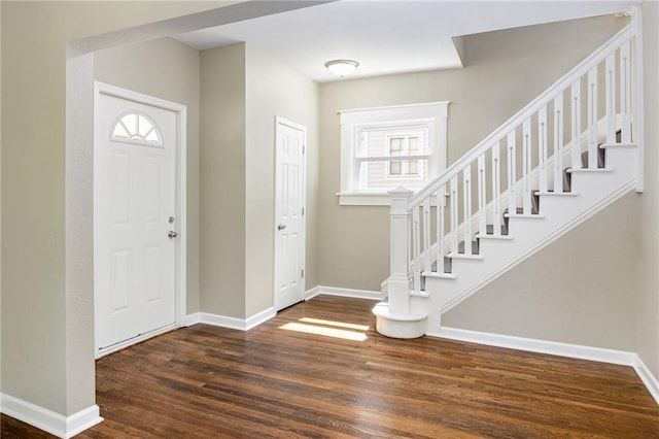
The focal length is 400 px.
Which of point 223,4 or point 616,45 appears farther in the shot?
point 616,45

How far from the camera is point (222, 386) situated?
2.58 m

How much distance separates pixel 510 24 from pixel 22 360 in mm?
4197

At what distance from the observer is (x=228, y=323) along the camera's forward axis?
3.80 metres

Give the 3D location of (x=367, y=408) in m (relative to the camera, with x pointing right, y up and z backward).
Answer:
(0.22, -1.09, -2.31)

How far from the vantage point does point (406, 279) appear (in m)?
3.54

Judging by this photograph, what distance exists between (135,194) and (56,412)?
176 centimetres

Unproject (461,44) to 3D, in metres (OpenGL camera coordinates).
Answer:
(1.39, 1.83, -4.19)

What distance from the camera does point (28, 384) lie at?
2.20 metres

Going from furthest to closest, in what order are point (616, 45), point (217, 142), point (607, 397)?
point (217, 142) > point (616, 45) > point (607, 397)

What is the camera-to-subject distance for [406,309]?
354cm

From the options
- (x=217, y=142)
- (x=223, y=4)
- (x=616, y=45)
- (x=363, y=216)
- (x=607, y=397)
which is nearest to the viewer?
(x=223, y=4)

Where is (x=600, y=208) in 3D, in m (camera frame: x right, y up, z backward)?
(2.06, 0.08, -3.04)

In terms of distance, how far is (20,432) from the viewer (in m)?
2.07

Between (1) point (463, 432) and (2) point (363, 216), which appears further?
(2) point (363, 216)

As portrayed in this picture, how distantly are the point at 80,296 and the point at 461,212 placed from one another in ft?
12.1

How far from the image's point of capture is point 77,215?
82.7 inches

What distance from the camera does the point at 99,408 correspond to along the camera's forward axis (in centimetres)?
227

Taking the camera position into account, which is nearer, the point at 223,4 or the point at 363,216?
the point at 223,4

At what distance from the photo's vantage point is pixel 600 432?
6.84ft

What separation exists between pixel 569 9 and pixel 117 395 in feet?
13.8

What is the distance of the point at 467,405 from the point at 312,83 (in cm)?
391

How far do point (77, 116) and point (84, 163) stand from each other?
24 cm
